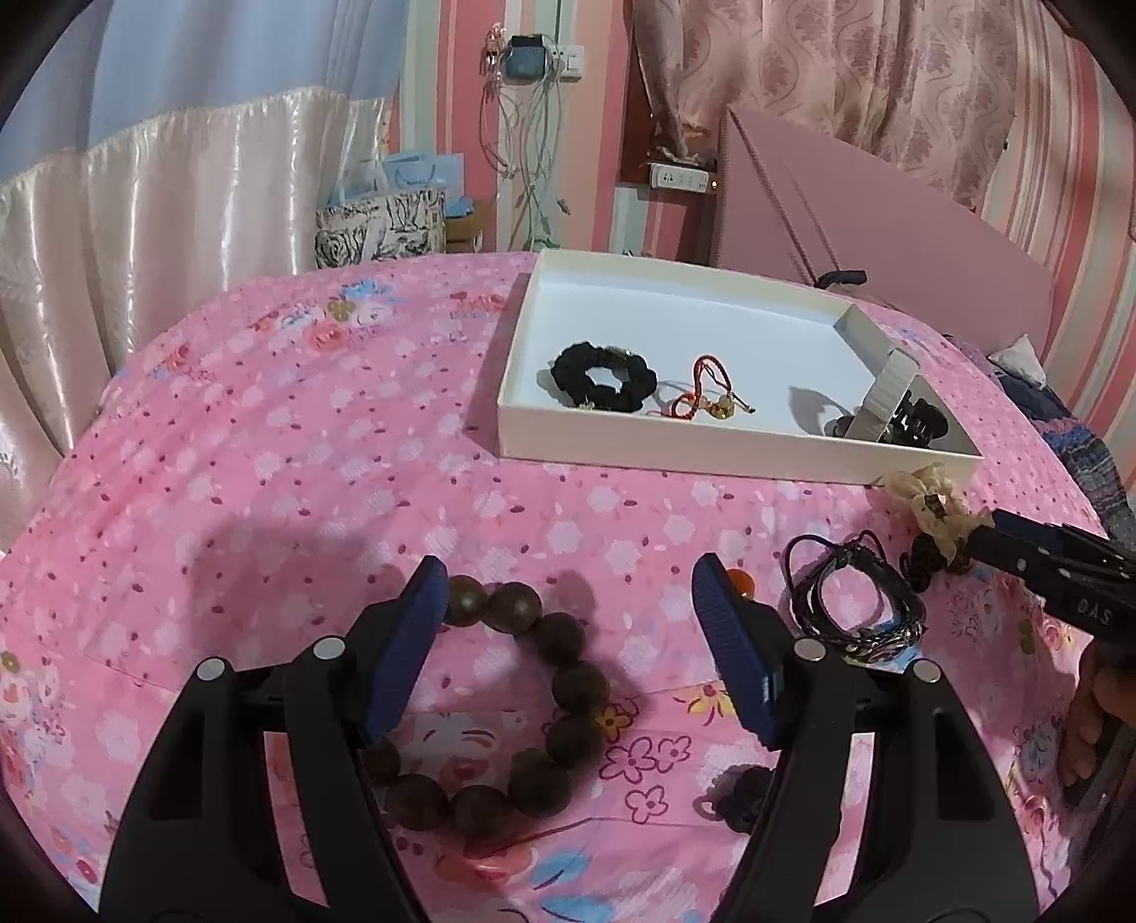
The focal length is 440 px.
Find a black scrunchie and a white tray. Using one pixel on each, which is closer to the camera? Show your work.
Black scrunchie: pixel (569, 370), depth ~ 24.7 cm
White tray: pixel (802, 353), depth ~ 33.3 cm
Depths: 24.7 < 33.3
Closer: black scrunchie
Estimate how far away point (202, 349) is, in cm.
26.4
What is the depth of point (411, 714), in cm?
12.2
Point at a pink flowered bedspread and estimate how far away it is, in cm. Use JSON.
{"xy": [274, 463], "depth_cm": 19.4}
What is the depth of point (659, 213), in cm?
98.1
